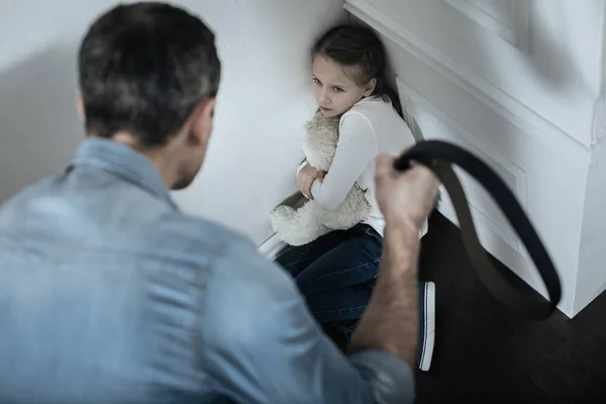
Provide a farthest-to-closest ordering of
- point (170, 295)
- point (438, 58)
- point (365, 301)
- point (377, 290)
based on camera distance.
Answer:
1. point (365, 301)
2. point (438, 58)
3. point (377, 290)
4. point (170, 295)

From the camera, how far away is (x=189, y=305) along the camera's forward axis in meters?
0.73

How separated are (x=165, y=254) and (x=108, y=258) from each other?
0.18ft

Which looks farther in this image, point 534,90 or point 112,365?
point 534,90

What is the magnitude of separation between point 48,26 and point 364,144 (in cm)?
61

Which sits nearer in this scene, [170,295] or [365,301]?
[170,295]

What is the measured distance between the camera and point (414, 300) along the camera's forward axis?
98 centimetres

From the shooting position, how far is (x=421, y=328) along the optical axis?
151 centimetres

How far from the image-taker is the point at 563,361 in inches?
57.7

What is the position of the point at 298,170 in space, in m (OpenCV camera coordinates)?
(-0.01, -0.07, 1.65)

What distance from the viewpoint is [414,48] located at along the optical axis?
4.47ft

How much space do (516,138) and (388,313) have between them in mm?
437

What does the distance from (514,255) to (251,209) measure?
526mm

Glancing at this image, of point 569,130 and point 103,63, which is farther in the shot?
point 569,130

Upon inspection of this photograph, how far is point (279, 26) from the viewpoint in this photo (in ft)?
4.50

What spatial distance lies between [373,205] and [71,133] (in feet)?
1.99

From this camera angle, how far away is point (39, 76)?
44.6 inches

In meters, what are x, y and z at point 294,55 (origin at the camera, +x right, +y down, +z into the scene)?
(-0.02, -0.27, 1.45)

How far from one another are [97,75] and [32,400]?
0.34m

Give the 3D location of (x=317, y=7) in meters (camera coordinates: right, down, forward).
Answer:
(0.03, -0.35, 1.42)

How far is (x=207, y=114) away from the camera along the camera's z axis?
2.96 ft

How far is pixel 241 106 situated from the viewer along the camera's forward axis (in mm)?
1423

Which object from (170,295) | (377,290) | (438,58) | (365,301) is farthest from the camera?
(365,301)
